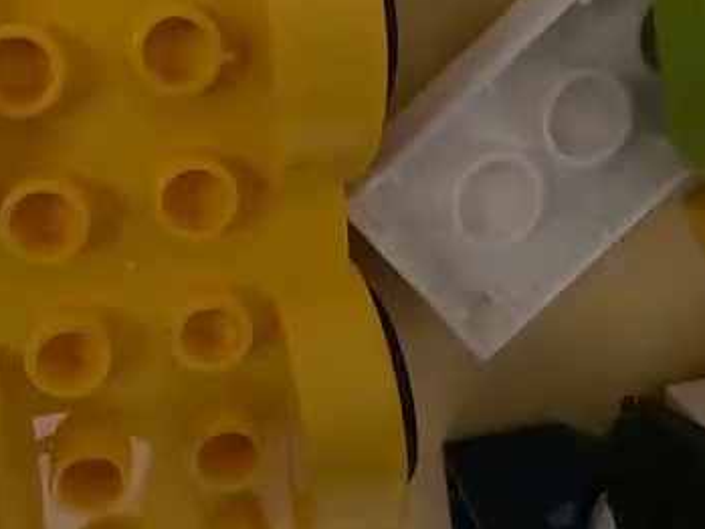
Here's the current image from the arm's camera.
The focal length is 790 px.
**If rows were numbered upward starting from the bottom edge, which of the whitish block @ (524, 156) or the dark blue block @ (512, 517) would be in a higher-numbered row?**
the whitish block

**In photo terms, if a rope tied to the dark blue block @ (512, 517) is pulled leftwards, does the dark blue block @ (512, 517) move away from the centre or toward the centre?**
toward the centre

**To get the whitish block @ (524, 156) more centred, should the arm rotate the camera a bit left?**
no

